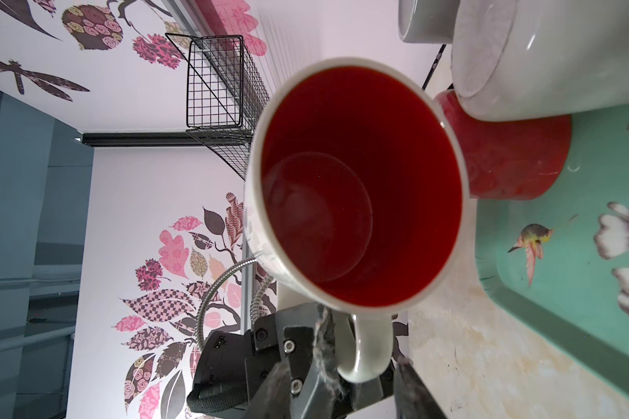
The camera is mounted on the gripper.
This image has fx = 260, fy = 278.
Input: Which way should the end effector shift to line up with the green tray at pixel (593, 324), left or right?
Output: right
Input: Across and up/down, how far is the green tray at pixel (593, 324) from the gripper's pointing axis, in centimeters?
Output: 16.8 cm right; 4.6 cm down
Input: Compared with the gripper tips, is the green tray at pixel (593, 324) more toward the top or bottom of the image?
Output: top
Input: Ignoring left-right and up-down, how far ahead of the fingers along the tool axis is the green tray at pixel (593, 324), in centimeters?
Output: 6.9 cm
